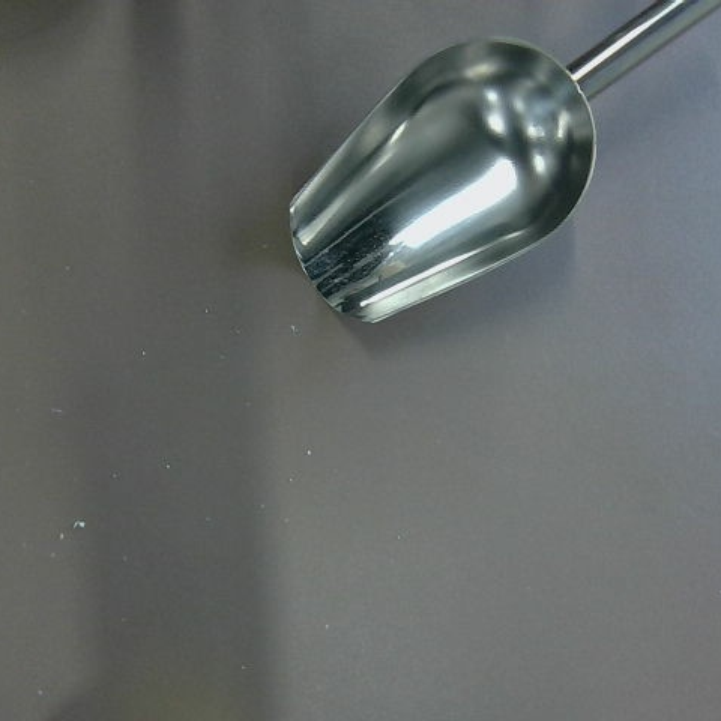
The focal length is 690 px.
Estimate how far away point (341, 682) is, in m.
0.349
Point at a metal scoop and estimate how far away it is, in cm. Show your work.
Location: (469, 164)
Endpoints: (432, 57), (576, 202)
Size in pixels = sqrt((576 - 432)^2 + (202 - 57)^2) = 204 px
Actual size: about 9.2 cm
Distance = focal length * actual size / size in pixels = 690 * 9.2 / 204 = 31.1 cm
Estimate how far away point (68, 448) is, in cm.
34.8
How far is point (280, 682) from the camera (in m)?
0.349
